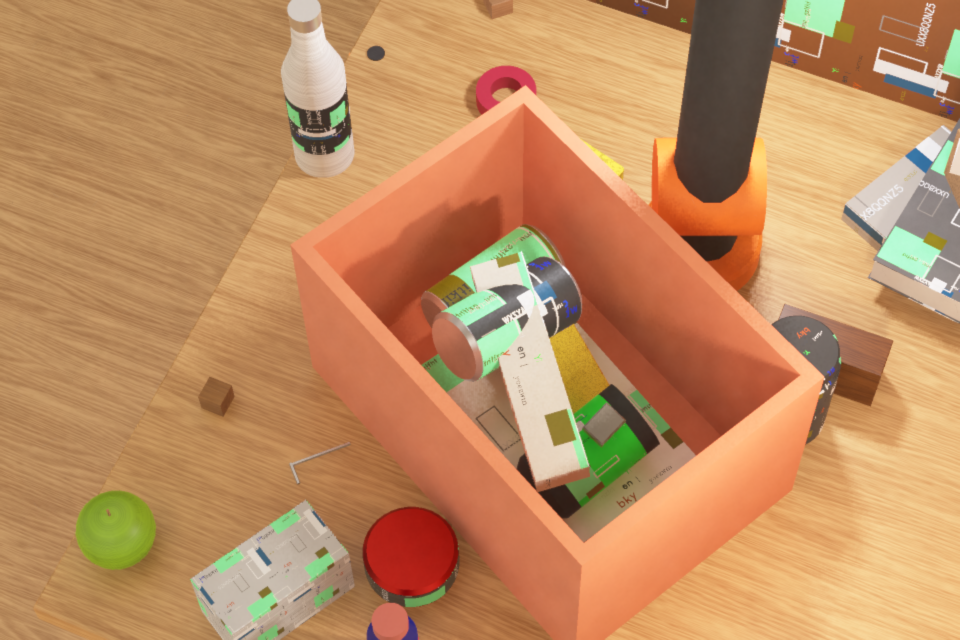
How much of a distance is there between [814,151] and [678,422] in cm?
33.8

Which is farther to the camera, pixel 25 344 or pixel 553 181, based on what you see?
pixel 25 344

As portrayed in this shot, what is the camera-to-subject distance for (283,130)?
312.9cm

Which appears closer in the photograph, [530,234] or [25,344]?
[530,234]

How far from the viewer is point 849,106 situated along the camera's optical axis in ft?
6.734

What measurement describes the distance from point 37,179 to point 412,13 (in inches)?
45.26

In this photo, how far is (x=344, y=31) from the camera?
3.222 meters

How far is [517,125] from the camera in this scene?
1.814 meters

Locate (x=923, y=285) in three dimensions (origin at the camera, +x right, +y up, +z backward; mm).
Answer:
(411, 32, -1881)

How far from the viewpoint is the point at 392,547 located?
5.853 feet

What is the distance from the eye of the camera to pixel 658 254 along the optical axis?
1745 mm

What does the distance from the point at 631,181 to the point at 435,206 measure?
10.75 inches

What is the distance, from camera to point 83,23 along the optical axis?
3237 mm

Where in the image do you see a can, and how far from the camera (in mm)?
(504, 318), 1715 mm

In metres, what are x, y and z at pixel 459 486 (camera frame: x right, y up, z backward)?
(-0.018, -0.142, -1.733)

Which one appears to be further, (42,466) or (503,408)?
(42,466)

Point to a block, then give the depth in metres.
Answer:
[603,424], 1.740 metres

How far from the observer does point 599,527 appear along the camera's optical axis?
5.902 ft

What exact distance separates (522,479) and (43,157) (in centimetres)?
169.9
